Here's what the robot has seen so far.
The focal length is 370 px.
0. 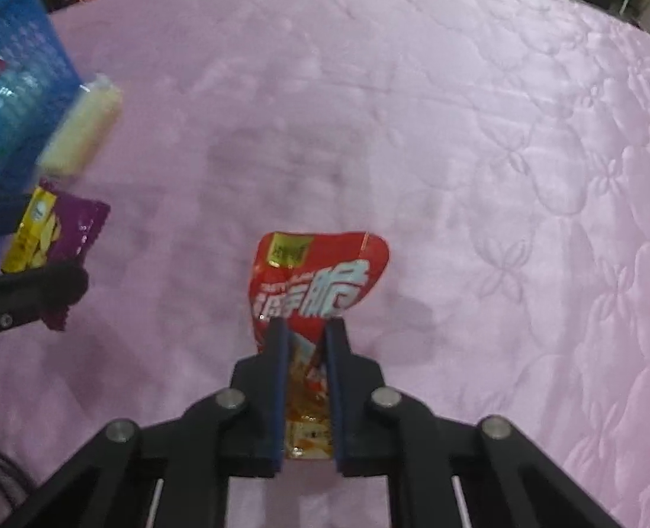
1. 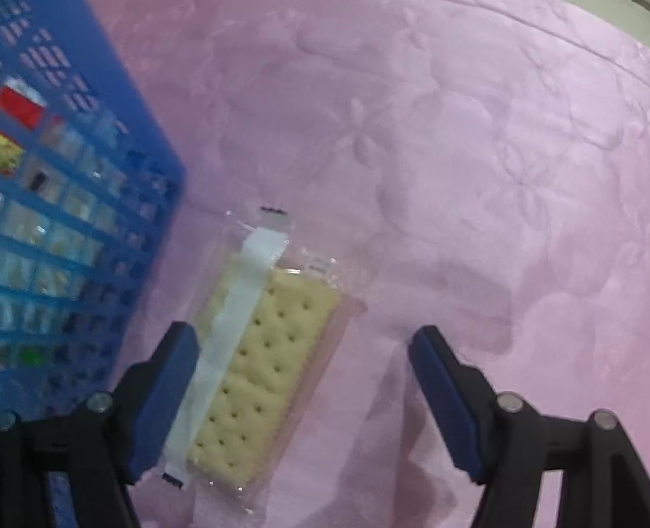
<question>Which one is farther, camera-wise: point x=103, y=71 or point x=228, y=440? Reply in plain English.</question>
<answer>In this photo, of point x=103, y=71 and point x=228, y=440, the more distant one is point x=228, y=440.</answer>
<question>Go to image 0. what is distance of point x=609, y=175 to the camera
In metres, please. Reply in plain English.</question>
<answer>The estimated depth of point x=609, y=175 from the camera is 0.180m.</answer>
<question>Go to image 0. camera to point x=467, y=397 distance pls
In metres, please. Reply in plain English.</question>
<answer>The range from the camera to point x=467, y=397 is 0.154m.</answer>
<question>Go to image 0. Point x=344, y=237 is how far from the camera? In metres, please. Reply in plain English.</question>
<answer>Point x=344, y=237 lies at roughly 0.131m from the camera.</answer>
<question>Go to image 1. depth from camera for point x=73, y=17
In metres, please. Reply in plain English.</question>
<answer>The depth at point x=73, y=17 is 0.058m.</answer>
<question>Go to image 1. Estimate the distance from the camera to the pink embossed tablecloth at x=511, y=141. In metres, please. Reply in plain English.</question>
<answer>Looking through the camera, the pink embossed tablecloth at x=511, y=141 is about 0.139m away.</answer>
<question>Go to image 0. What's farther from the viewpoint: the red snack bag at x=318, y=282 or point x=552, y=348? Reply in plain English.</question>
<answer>In terms of distance to the camera, between the red snack bag at x=318, y=282 and point x=552, y=348 the larger belongs to point x=552, y=348.</answer>
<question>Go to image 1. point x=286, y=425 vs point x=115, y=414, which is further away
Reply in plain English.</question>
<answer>Given point x=286, y=425 and point x=115, y=414, the farther one from the lens is point x=286, y=425.</answer>
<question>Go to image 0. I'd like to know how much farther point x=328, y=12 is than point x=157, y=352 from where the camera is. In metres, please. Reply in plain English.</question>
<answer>The extra depth of point x=328, y=12 over point x=157, y=352 is 0.080m.</answer>
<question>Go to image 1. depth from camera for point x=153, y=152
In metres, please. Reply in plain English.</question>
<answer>The camera is separated from point x=153, y=152 by 0.119m.</answer>
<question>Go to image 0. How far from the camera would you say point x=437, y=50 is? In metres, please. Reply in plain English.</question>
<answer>Point x=437, y=50 sits 0.228m from the camera.</answer>
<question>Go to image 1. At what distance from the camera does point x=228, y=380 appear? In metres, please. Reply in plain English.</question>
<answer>The estimated depth of point x=228, y=380 from the camera is 0.117m.</answer>
